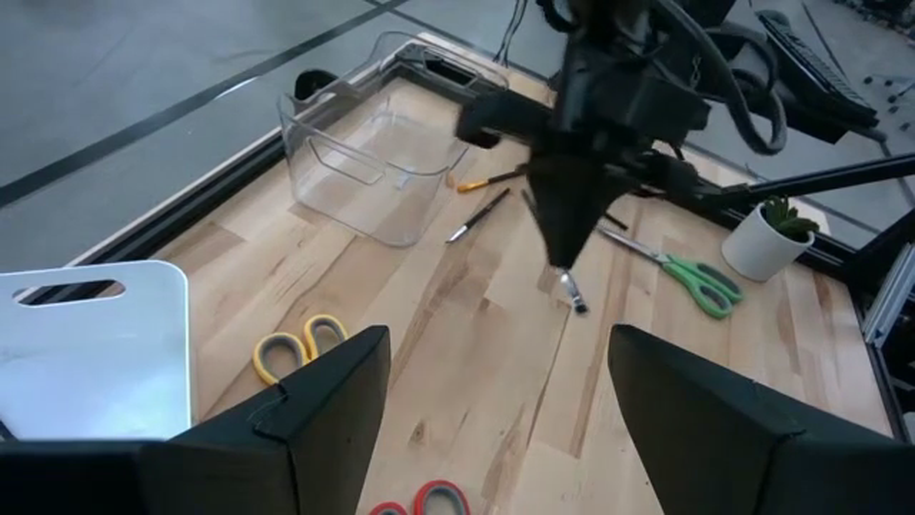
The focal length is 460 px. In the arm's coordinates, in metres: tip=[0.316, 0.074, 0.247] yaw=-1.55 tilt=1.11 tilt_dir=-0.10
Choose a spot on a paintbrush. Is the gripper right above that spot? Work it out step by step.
Paintbrush: pixel (572, 292)
Where the gripper would land: below the picture
Offset right in the picture ≈ 0.175 m
Offset up in the picture ≈ 0.252 m
Picture right, in the arm's axes = (cos(yaw), sin(yaw)) = (cos(-1.55), sin(-1.55)) = (0.021, -1.000)
Picture up, in the arm's axes = (-sin(yaw), cos(yaw)) = (1.000, 0.021)
Move = offset right × picture right + offset up × picture up = 0.175 × (0.021, -1.000) + 0.252 × (1.000, 0.021) = (0.256, -0.170) m
Goal = tip + move = (0.316, 0.074) + (0.256, -0.170) = (0.572, -0.096) m
Distance to move = √(0.256² + (-0.170)²) = 0.307 m
Lined up (within 0.02 m)? 0.307 ≥ 0.02, so no
